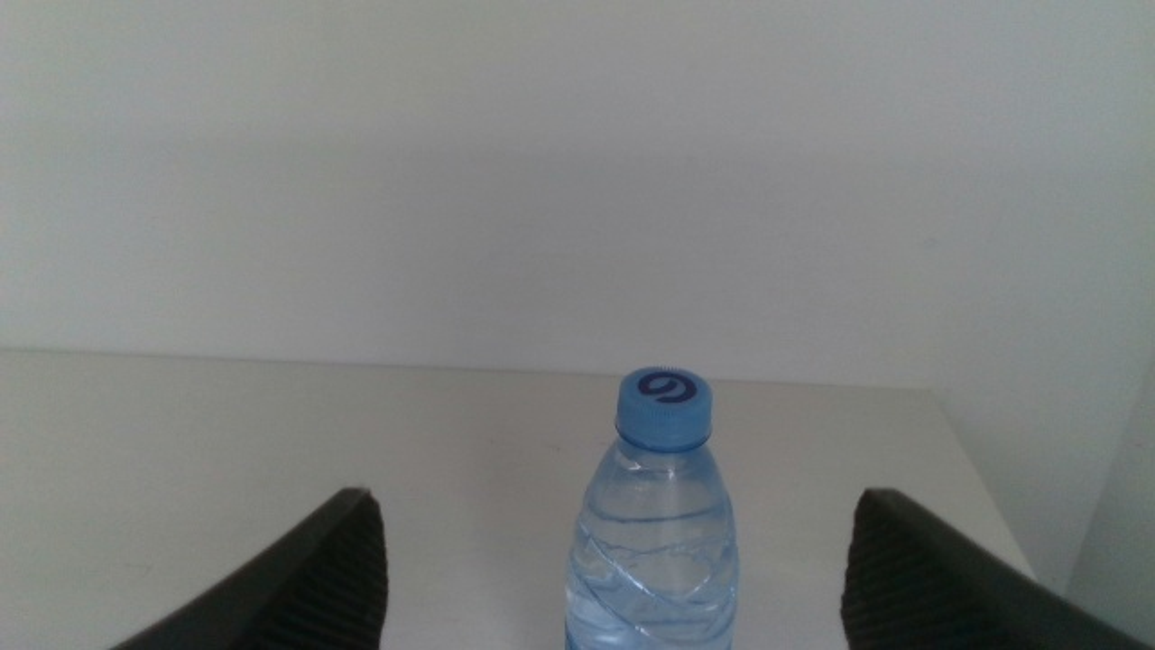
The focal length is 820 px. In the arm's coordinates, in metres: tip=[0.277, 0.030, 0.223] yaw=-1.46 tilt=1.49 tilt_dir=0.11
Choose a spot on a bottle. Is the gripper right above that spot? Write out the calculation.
Bottle: at (659, 526)
Going straight down, the gripper lands: below the picture
Gap right in the picture ≈ 0.020 m
Gap up in the picture ≈ 0.117 m
Picture right, in the arm's axes = (cos(yaw), sin(yaw)) = (cos(-1.46), sin(-1.46)) = (0.111, -0.994)
Picture up, in the arm's axes = (-sin(yaw), cos(yaw)) = (0.994, 0.111)
Move = gap right * picture right + gap up * picture up = 0.020 * (0.111, -0.994) + 0.117 * (0.994, 0.111) = (0.119, -0.007) m
New position = tip + move = (0.277, 0.030) + (0.119, -0.007) = (0.396, 0.023) m
Distance to move = sqrt(0.119^2 + (-0.007)^2) = 0.119 m
Lined up (within 0.02 m)? 0.119 >= 0.02, so no
